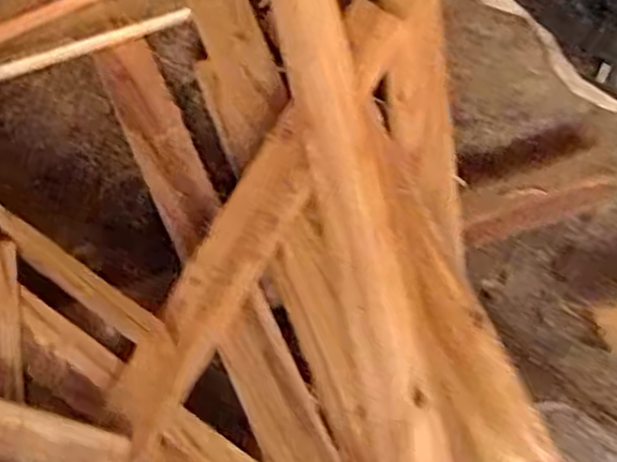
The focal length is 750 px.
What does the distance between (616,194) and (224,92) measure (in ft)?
1.221

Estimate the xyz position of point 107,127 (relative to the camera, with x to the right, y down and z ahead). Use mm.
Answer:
(-191, -98, 699)

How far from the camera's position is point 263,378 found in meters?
0.597

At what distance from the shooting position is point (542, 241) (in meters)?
0.720

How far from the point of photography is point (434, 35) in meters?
0.690

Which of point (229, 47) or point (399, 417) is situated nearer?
point (399, 417)

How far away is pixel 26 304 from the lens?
23.21 inches

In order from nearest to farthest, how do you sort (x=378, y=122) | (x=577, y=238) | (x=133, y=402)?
(x=133, y=402) → (x=378, y=122) → (x=577, y=238)

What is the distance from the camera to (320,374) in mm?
599

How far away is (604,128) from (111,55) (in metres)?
0.479

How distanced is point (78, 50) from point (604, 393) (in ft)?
1.874

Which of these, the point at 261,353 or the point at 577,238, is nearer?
the point at 261,353

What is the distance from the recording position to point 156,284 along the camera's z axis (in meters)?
0.641

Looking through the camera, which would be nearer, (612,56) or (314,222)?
(314,222)

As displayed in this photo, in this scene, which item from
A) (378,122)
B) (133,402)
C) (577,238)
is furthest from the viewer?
(577,238)

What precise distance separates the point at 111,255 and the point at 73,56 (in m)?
0.206

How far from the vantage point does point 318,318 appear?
1.992ft

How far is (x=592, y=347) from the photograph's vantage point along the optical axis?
0.694 m

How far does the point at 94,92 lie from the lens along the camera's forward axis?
71.2cm

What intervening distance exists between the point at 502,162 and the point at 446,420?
0.270 meters

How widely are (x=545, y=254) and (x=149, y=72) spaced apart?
40.6cm

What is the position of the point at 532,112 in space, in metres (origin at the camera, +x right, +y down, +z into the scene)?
(0.213, -0.113, 0.769)

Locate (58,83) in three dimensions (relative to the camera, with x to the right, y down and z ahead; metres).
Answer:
(-0.244, -0.144, 0.716)
